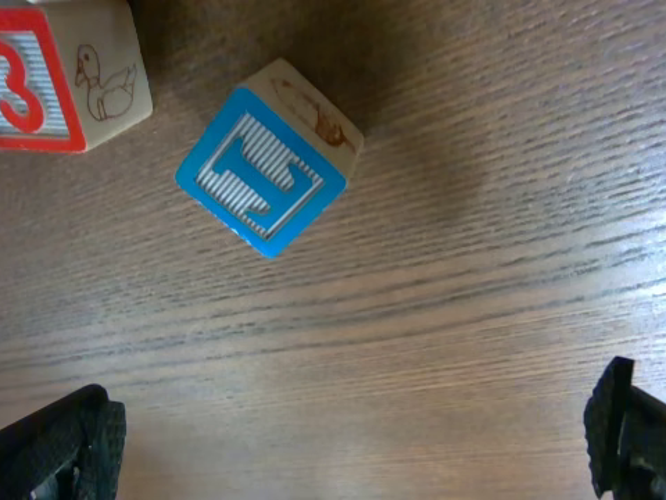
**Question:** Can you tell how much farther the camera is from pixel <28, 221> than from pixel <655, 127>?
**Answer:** 2.1 inches

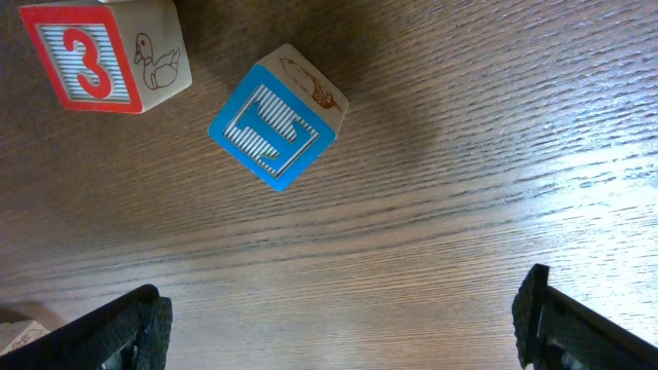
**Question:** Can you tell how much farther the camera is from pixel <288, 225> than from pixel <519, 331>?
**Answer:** 2.7 inches

